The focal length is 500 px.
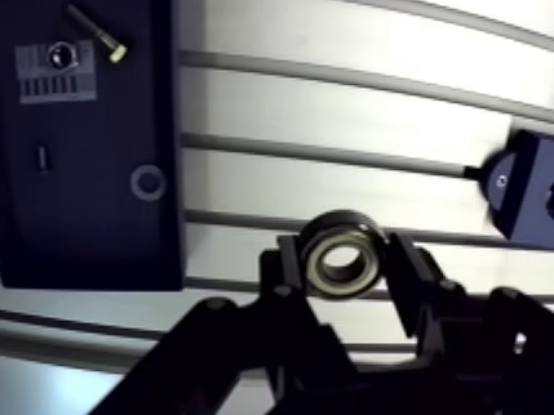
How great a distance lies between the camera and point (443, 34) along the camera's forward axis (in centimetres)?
27.9

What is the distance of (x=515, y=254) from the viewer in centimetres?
35.1

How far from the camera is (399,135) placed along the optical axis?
11.97 inches

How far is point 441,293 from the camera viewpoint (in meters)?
0.133

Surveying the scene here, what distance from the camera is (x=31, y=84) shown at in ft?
0.865

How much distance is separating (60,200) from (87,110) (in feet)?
0.207

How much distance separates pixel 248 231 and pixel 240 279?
0.037m

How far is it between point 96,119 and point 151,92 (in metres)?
0.038

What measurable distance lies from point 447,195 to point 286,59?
142mm

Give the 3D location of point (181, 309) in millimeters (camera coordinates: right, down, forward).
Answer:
(-67, 73, 342)

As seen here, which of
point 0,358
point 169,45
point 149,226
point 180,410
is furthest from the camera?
point 0,358

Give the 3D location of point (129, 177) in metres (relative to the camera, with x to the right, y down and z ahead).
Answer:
(-0.090, -0.019, 0.293)

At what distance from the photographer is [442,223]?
33.3 cm

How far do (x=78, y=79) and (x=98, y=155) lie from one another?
48 mm

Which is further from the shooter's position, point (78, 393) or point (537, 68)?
point (78, 393)

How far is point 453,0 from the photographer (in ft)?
0.892

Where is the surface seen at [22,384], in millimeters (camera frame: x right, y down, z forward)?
(-205, 145, 345)

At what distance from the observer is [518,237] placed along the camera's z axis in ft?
1.025

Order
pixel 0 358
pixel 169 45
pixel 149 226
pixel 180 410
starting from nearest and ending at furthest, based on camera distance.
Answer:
pixel 180 410 < pixel 169 45 < pixel 149 226 < pixel 0 358

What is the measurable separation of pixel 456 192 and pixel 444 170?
17 mm

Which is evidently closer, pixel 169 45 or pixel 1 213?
pixel 169 45

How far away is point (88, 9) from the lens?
251 mm

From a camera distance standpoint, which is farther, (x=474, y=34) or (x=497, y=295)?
(x=474, y=34)
